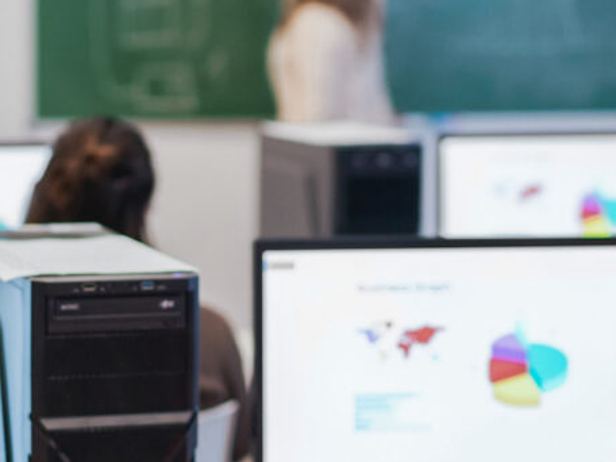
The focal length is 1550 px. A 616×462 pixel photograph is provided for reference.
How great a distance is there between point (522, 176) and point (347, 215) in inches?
30.4

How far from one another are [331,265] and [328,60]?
2.51 m

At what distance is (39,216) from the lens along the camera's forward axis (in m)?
2.54

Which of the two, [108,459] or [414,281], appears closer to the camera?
[108,459]

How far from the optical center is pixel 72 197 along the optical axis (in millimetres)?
2553

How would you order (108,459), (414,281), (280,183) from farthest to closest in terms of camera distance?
1. (280,183)
2. (414,281)
3. (108,459)

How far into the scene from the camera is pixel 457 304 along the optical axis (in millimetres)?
1988

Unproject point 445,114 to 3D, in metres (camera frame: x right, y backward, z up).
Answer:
(0.43, -4.92, 0.37)

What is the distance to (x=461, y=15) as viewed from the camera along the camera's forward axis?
4.88 meters

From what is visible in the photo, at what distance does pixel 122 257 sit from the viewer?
5.86ft

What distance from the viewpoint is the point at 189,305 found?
169 cm

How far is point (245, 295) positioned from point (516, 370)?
2711 millimetres

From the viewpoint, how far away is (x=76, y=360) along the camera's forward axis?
5.41ft

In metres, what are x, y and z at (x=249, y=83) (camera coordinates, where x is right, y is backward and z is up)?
(-0.17, -4.63, 0.44)

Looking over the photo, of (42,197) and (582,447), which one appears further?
(42,197)

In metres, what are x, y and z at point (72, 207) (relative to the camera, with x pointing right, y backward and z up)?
(-0.39, -2.55, 0.04)

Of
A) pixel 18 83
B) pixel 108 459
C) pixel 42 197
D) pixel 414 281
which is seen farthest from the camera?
pixel 18 83

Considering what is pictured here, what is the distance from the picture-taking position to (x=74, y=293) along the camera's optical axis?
164cm

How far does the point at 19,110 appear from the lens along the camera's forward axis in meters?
4.38

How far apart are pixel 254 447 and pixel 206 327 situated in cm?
65

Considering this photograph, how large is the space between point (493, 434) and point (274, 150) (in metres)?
1.33

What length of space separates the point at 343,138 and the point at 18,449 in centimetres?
138
